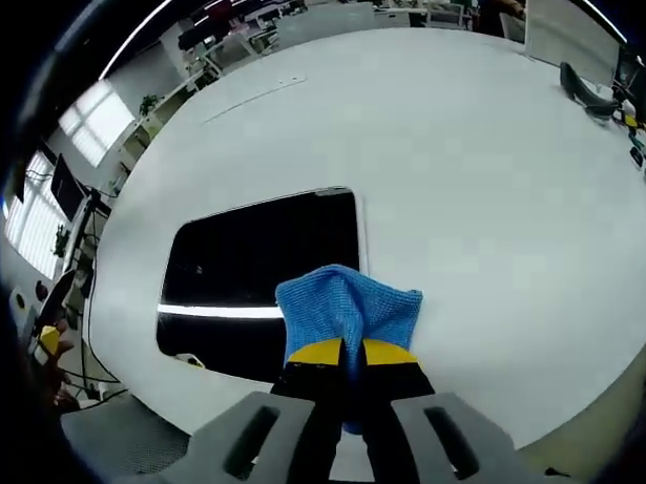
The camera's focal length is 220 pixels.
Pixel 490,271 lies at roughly 122 mm from the camera.
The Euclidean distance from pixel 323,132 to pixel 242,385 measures 274 mm.
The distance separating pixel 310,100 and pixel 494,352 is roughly 394 mm.
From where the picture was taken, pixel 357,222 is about 166 mm away.
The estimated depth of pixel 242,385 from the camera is 136 mm.
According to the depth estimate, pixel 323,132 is 246 mm from the camera.
